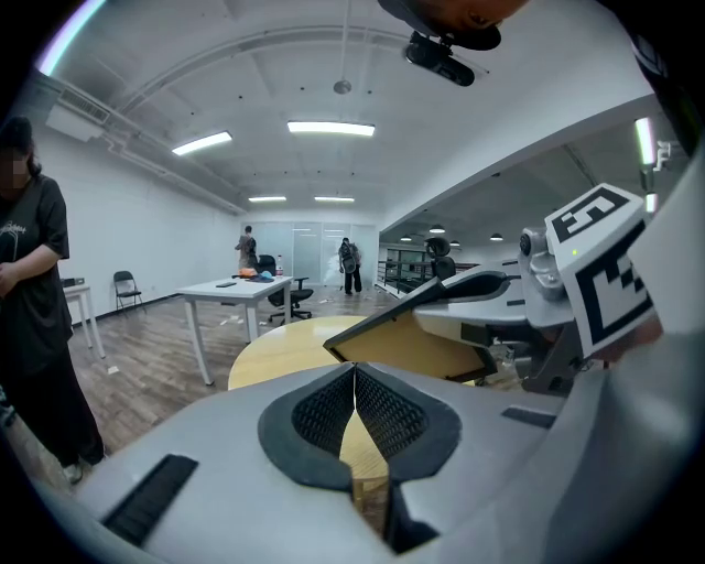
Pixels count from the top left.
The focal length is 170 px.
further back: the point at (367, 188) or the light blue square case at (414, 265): Can't see any light blue square case.
farther-by the point at (301, 188) vs the white table at (238, 292): 4.5m.
